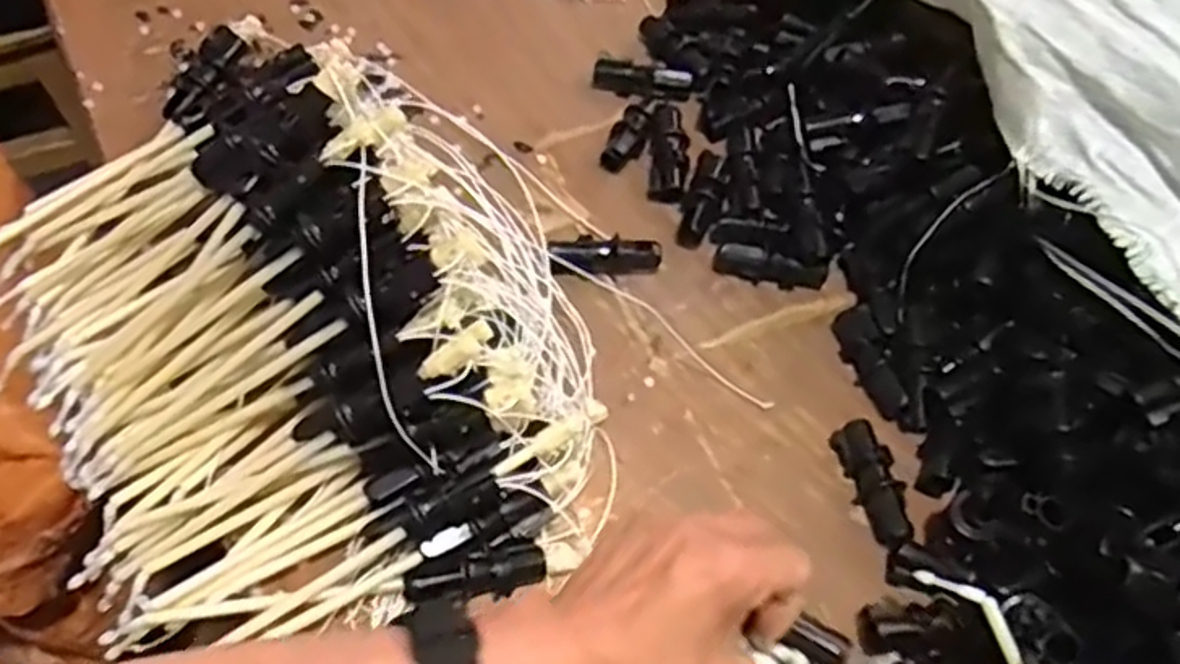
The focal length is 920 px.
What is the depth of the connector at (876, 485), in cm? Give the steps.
Edge pixels: (849, 421), (903, 545)
Real size: about 7.1 cm
Size in pixels = sqrt((903 - 849)^2 + (545 - 421)^2) = 135 px
Depth = focal length * real size / size in pixels = 920 * 7.1 / 135 = 48.4 cm
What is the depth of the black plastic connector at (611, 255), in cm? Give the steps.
Edge pixels: (550, 255), (662, 255)
Real size: about 6.6 cm
Size in pixels = 662 - 550 = 112 px
Depth = focal length * real size / size in pixels = 920 * 6.6 / 112 = 54.2 cm
